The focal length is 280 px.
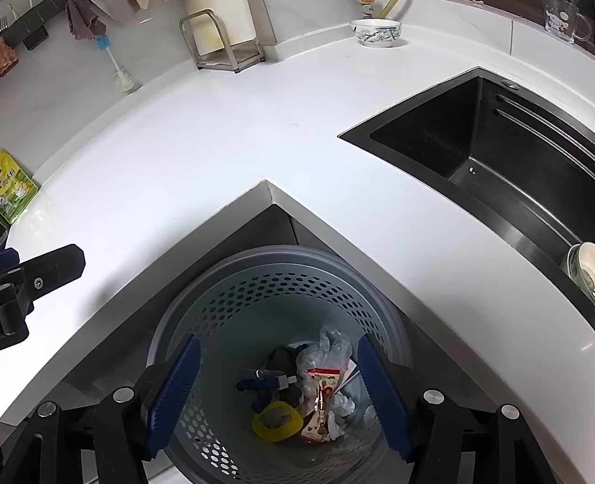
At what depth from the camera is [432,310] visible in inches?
6.60

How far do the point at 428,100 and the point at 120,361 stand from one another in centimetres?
54.7

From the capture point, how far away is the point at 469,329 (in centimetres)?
15.3

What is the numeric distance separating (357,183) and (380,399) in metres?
0.198

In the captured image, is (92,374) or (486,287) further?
(92,374)

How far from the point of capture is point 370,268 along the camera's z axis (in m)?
0.211

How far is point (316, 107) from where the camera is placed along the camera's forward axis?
0.350 meters

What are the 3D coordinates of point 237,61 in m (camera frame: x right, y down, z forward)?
(-0.120, -0.399, 0.519)

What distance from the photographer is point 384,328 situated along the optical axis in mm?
246

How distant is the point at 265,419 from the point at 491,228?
14.90 inches

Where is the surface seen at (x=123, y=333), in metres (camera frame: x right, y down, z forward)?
(-0.209, 0.105, 0.280)

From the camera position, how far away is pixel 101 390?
29.5 cm

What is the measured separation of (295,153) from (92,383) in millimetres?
396

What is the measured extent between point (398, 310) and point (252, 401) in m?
0.293

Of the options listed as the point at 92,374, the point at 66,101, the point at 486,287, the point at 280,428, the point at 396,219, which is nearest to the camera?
the point at 486,287

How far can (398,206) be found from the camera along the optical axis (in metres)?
0.224

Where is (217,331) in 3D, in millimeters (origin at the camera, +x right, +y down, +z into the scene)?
(-104, 117, 347)

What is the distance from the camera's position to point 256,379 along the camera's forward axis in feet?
1.256

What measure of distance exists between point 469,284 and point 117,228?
0.354 m

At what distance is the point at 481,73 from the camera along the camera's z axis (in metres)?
0.393

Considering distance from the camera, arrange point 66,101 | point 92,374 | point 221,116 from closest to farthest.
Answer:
point 92,374
point 221,116
point 66,101

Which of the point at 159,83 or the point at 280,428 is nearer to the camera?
the point at 280,428
